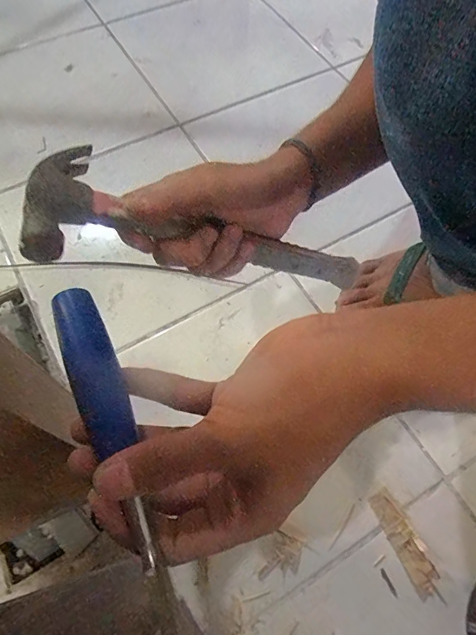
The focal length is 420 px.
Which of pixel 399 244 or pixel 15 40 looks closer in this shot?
pixel 399 244

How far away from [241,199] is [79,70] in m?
0.565

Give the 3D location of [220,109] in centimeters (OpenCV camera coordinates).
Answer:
(-2.8, -32.7, 65.8)

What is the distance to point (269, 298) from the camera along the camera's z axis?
524mm

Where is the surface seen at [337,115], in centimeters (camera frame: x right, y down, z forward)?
(8.3, -17.0, 35.2)

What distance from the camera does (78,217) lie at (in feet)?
0.897

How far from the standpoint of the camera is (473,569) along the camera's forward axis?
401 millimetres

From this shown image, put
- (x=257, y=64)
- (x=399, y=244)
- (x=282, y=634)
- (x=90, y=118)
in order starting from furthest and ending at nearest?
(x=257, y=64), (x=90, y=118), (x=399, y=244), (x=282, y=634)

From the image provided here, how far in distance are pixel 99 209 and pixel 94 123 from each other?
1.433 feet

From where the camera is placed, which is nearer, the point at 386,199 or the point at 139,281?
the point at 139,281

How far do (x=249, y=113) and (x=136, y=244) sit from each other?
445mm

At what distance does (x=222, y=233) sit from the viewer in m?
0.310

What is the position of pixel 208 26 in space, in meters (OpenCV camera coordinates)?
(-0.052, -0.519, 0.747)

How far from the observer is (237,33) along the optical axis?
74.7cm

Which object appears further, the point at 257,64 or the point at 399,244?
the point at 257,64

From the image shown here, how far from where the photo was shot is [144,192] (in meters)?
0.296

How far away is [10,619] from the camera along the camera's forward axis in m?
0.370

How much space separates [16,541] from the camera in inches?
15.74

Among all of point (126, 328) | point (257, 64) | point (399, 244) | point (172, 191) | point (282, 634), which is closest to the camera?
point (172, 191)

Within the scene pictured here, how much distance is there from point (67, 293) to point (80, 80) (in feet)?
1.998

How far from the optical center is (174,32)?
0.722 metres

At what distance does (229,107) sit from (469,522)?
634mm

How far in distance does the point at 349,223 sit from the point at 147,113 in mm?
356
